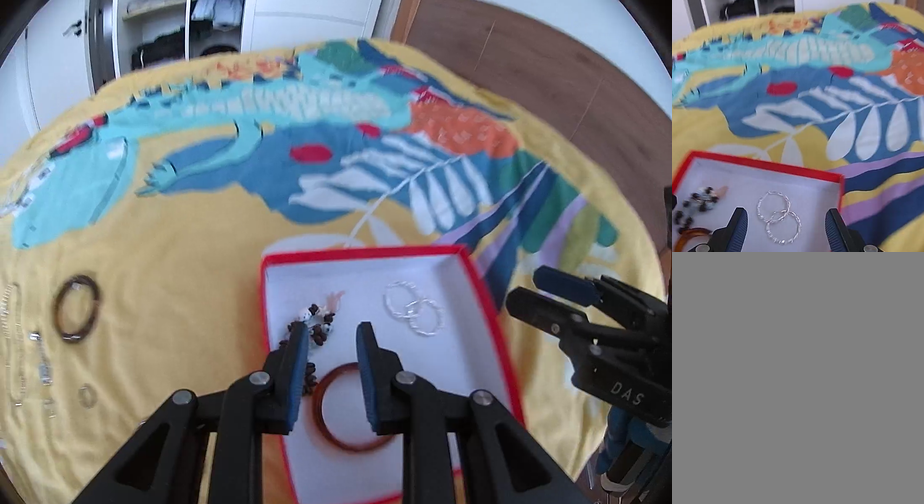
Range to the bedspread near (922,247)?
0.145 m
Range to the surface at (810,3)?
1.184 m
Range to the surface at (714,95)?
0.390 m
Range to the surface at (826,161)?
0.244 m
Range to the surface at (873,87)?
0.366 m
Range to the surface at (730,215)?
0.200 m
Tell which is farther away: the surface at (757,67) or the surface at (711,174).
The surface at (757,67)
